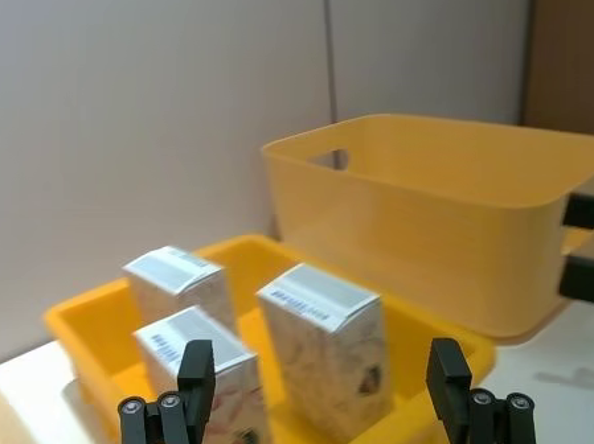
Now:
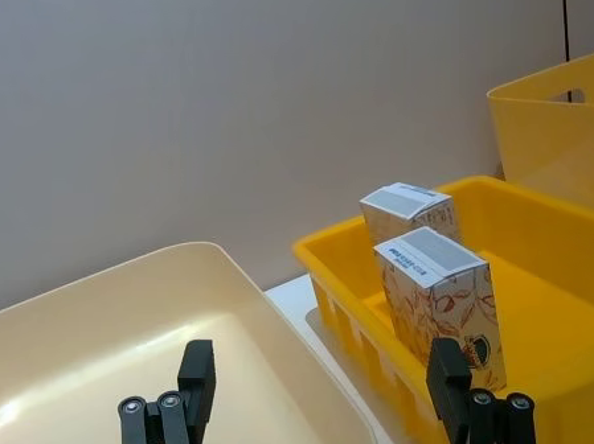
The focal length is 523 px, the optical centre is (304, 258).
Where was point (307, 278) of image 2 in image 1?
[67, 339]
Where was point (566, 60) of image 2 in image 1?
[332, 117]
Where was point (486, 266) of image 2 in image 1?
[253, 359]
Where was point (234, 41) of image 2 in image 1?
out of view
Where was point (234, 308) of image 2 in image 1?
out of view
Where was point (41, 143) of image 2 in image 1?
out of view
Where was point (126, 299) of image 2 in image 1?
out of view
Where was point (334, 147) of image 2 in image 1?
[99, 194]
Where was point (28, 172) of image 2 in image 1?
out of view
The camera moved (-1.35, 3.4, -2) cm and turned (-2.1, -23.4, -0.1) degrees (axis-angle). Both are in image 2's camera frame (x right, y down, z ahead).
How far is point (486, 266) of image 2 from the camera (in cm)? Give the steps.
Match in image 1: (253, 359)
Lens distortion: small
Without the rotation = (253, 359) rotated by (2.1, 23.4, 0.1) degrees = (472, 343)
Disparity in y = 343 − 266 = 77 px
Pixels from centre = 343 − 258 = 85 px
Depth = (focal length × move down − pixels from centre × move ahead) / disparity = (523 × 3.4 − 85 × (-2)) / 77 = (1778.2 − (-170)) / 77 = 1948.2 / 77 = 25.3 cm
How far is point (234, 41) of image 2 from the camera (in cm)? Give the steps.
Match in image 1: out of view, so can't triangulate
Depth ≈ 43.5 cm
